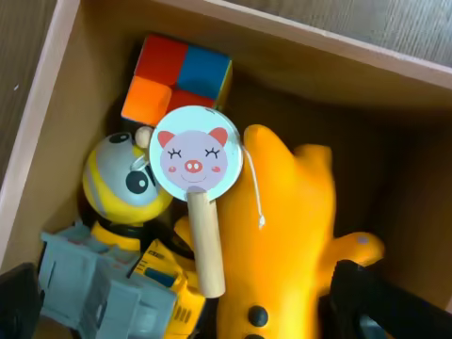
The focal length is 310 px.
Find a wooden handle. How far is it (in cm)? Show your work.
Pixel: (201, 208)
Opposite edges: (200, 193), (214, 297)
Apparent span = √((214 − 200)² + (297 − 193)²) = 105 px
True span ≈ 5.9 cm
Distance from the camera = focal length × true span ÷ apparent span = 310 × 5.9 ÷ 105 = 17.4 cm
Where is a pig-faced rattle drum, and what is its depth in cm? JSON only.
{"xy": [195, 154], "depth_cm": 15.7}
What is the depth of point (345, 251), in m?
0.152
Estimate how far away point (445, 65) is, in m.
0.191
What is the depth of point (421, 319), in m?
0.061
